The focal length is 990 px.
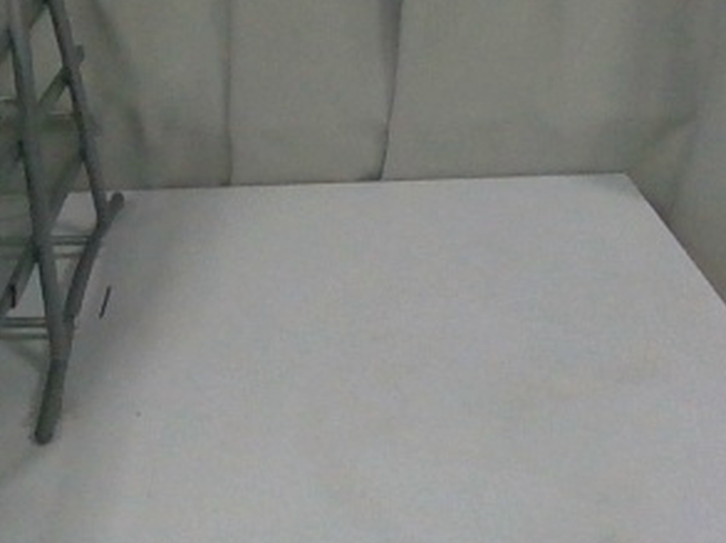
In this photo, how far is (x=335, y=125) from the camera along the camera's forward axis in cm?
73.3

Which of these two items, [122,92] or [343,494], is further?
[122,92]

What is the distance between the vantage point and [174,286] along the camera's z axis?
630 mm

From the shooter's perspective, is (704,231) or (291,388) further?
(704,231)

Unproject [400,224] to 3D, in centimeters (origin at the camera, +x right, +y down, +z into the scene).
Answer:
(2.5, -3.3, 70.5)

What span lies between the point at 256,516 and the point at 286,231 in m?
0.273

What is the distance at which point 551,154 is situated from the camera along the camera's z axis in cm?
76.8

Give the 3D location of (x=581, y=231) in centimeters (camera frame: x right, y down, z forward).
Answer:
(15.0, -2.8, 70.5)

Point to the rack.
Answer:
(50,236)

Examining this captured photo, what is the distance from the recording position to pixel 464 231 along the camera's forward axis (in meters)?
0.701

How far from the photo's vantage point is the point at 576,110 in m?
0.750

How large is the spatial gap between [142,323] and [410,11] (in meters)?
0.282

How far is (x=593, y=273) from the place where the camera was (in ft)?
2.159

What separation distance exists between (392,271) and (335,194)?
0.115 m

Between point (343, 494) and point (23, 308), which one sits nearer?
point (343, 494)

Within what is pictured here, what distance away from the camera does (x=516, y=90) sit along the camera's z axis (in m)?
0.735

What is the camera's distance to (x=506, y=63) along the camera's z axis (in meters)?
0.720

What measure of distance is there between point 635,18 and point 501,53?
0.096 m
